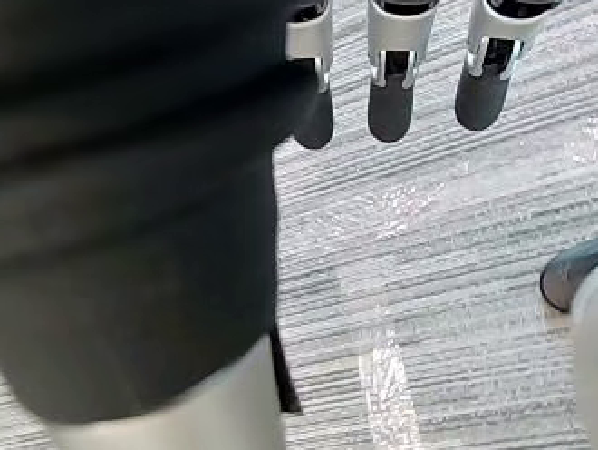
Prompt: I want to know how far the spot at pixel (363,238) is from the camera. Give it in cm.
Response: Depth: 59.5 cm.

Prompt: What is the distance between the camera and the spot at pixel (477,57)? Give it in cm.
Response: It's about 14.8 cm away.

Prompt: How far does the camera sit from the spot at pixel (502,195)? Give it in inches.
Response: The spot at pixel (502,195) sits about 20.9 in away.

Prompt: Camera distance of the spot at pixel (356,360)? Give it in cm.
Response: I'd estimate 60.1 cm.

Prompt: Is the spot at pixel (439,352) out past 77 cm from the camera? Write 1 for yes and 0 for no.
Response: 0

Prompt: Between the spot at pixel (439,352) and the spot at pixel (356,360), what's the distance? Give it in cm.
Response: Straight line: 9.2 cm.

